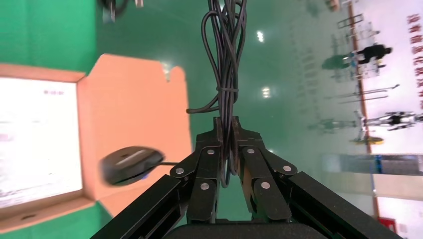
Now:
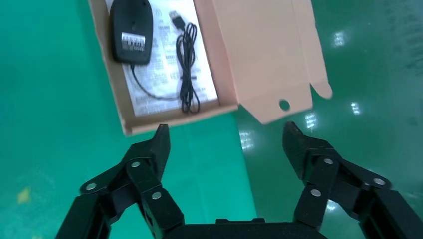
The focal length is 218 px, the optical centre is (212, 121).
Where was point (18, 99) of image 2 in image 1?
out of view
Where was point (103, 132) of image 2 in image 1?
out of view
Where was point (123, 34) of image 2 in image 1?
out of view
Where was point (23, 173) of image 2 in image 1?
out of view
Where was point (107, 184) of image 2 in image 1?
on the gripper
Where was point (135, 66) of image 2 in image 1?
out of view
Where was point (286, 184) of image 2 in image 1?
out of view
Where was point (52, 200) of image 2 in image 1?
out of view
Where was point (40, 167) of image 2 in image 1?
out of view
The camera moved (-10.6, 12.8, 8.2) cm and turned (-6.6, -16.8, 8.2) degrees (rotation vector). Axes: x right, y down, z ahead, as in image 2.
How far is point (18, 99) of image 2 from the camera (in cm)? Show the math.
Match in image 1: out of view, so can't triangulate
Depth by eye ≈ 25.4 cm
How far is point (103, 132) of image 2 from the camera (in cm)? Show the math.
Match in image 1: out of view, so can't triangulate
Depth by eye ≈ 29.7 cm
